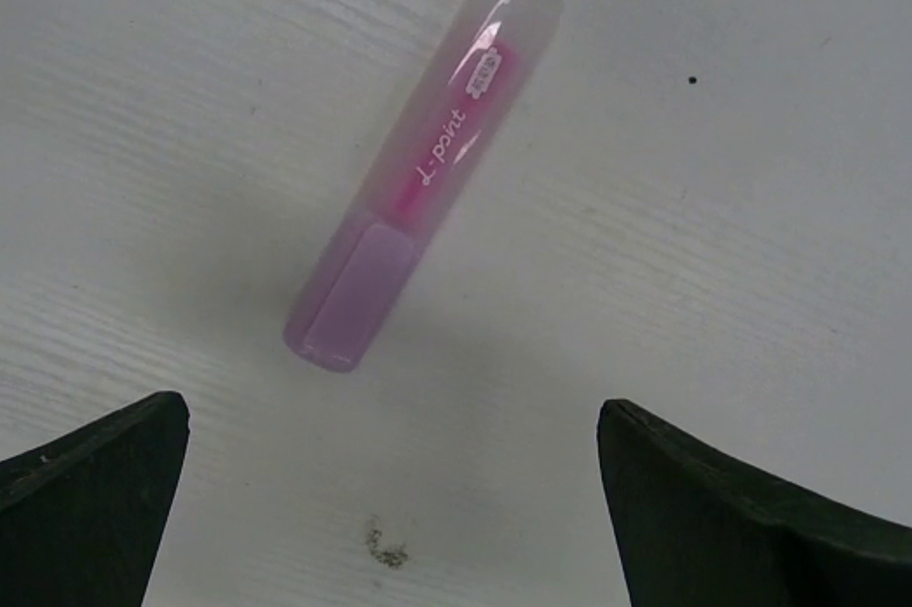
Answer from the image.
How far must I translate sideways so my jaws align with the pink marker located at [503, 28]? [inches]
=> right 1.1 inches
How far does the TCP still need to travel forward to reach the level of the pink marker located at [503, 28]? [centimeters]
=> 9.1 centimeters
